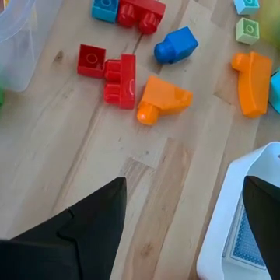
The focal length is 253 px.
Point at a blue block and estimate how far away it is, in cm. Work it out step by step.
Location: (174, 45)
Endpoints: (155, 56), (195, 36)
Size in the image = √((195 - 155)² + (56 - 36)²) = 45 px
Physical size ≈ 6.4 cm
Distance = focal length × physical size / size in the image = 253 × 6.4 / 45 = 36.0 cm
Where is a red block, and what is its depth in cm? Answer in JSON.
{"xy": [120, 80], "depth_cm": 32.3}
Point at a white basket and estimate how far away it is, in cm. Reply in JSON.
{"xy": [270, 165], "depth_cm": 35.4}
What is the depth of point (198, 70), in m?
0.386
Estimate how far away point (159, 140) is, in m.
0.342
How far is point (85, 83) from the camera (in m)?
0.325
